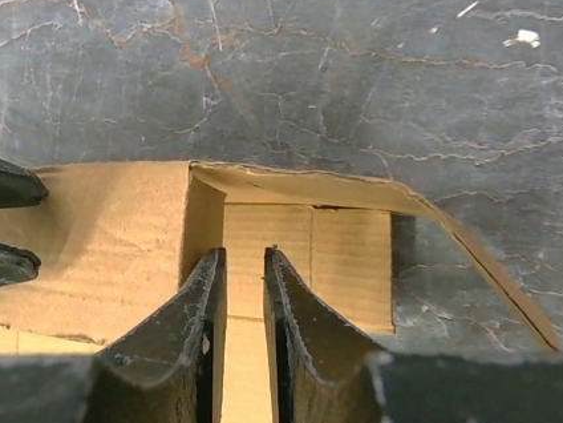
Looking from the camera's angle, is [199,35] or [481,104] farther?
[199,35]

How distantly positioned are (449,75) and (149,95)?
136 mm

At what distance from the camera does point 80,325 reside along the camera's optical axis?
0.446 feet

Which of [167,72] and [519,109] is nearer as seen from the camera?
[519,109]

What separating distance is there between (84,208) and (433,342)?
0.433 feet

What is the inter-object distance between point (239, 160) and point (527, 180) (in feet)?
0.369

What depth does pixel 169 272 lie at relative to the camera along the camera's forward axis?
12.9 centimetres

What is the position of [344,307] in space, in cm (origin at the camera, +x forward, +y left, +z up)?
(20.3, -2.4, -3.7)

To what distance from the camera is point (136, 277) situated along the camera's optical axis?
0.132m

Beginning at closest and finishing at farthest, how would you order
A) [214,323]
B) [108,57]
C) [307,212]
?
1. [214,323]
2. [307,212]
3. [108,57]

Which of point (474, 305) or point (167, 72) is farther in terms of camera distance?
point (167, 72)

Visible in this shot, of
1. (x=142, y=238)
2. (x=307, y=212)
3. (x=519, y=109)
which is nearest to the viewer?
(x=142, y=238)

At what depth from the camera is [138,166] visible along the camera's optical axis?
0.457 feet

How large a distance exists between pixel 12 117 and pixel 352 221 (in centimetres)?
20.6

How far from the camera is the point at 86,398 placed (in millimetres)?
35

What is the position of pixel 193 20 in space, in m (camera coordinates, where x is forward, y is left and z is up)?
(0.235, 0.041, 0.088)

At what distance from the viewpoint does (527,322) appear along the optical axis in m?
0.183

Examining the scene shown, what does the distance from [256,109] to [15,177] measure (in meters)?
0.111

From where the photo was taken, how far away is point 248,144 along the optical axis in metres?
0.225

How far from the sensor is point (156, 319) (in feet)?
0.308

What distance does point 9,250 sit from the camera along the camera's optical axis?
130mm

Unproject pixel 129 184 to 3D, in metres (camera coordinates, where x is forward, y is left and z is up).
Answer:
(0.139, 0.041, 0.007)

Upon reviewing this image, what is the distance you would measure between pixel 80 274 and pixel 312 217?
0.098 metres
